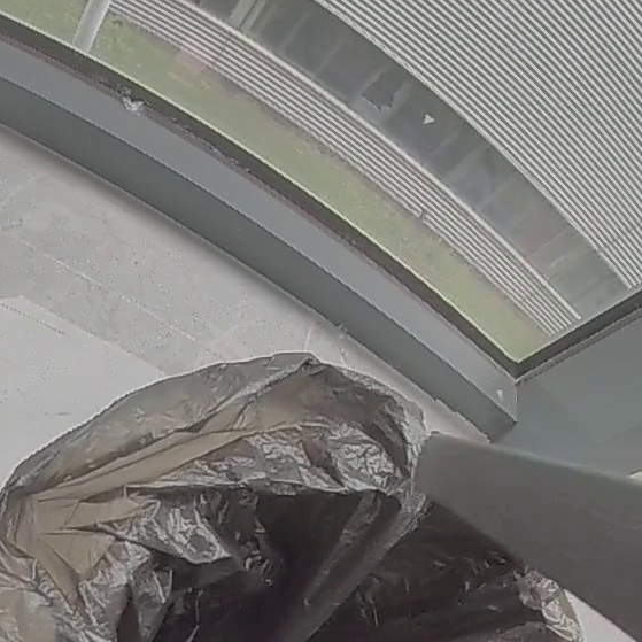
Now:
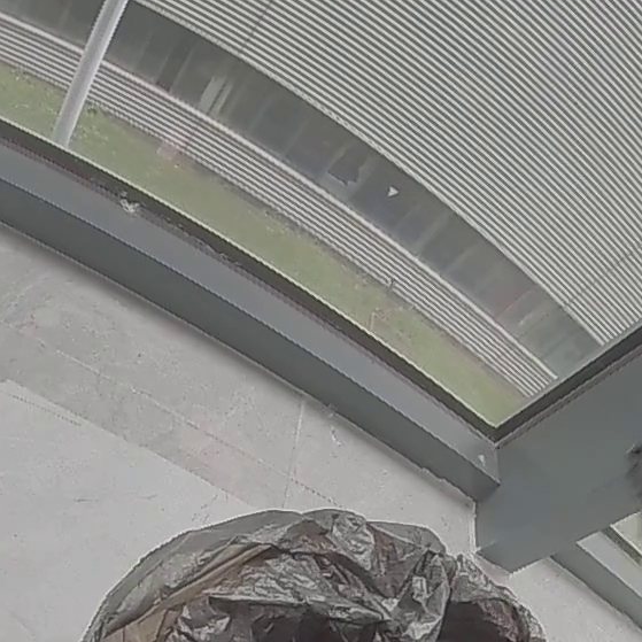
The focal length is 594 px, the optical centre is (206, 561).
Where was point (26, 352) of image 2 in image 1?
[13, 256]
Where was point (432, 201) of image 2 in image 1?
[462, 117]
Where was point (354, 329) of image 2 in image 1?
[370, 249]
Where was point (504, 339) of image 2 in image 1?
[534, 279]
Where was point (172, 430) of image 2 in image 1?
[167, 344]
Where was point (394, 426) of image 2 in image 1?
[407, 356]
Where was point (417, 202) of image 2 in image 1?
[446, 117]
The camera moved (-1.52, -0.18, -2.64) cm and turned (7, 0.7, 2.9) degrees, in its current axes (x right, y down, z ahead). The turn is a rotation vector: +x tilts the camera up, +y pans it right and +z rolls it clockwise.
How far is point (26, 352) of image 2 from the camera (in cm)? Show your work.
In image 1: (13, 256)
Lens distortion: too large to triangulate
Depth ≈ 46.8 cm
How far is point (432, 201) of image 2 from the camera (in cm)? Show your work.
In image 1: (462, 117)
Lens distortion: too large to triangulate
Depth ≈ 50.4 cm
